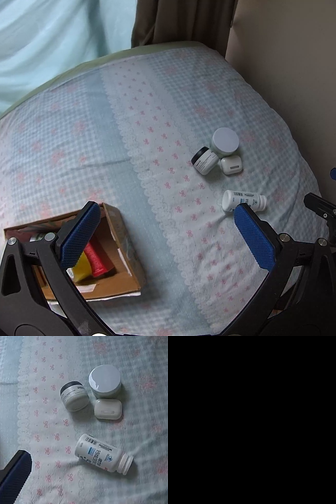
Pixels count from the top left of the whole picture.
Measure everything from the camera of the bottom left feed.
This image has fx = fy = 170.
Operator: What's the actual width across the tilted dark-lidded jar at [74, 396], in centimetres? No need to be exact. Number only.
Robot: 5
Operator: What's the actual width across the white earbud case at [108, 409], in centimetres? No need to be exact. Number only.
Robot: 6
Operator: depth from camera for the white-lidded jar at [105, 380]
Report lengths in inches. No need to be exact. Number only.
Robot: 14
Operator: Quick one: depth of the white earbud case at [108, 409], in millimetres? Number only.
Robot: 355
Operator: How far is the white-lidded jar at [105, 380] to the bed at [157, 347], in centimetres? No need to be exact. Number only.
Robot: 18
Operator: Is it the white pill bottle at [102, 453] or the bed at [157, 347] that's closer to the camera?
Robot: white pill bottle
